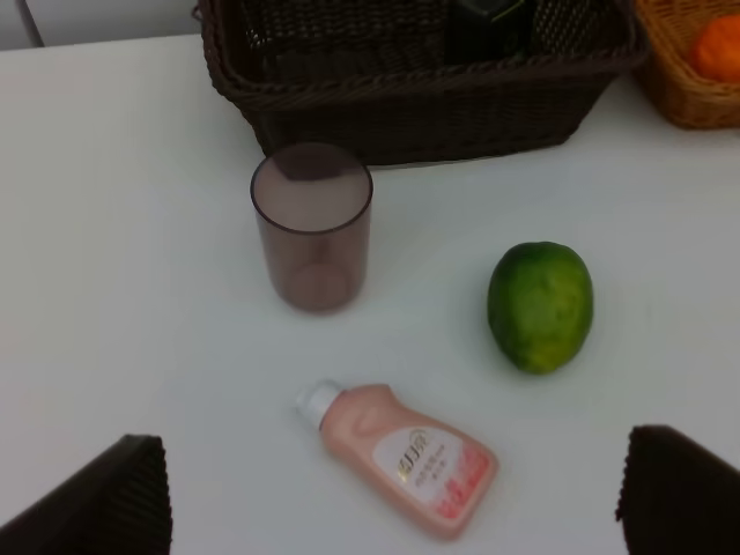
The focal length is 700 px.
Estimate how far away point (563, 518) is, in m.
0.398
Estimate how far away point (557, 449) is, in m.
0.420
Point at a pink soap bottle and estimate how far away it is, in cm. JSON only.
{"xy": [399, 454], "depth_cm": 37.9}
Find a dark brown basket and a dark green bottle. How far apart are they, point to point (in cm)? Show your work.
Dark brown basket: at (428, 110), depth: about 47.5 cm
Dark green bottle: at (488, 26), depth: about 49.6 cm
Offset in the image plane: about 7.7 cm
Depth offset = 49.6 - 47.5 = 2.1 cm
Straight-line distance = sqrt(offset in the image plane^2 + depth offset^2) = sqrt(7.7^2 + 2.1^2) = 8.0 cm
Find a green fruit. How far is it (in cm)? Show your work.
Position in the image: (540, 305)
Opposite edges: (540, 242), (540, 374)
Apparent size = 374 - 242 = 132 px
True size: about 8.0 cm
Distance from the camera = focal length * true size / apparent size = 700 * 8.0 / 132 = 42.4 cm
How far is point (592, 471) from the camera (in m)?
0.414
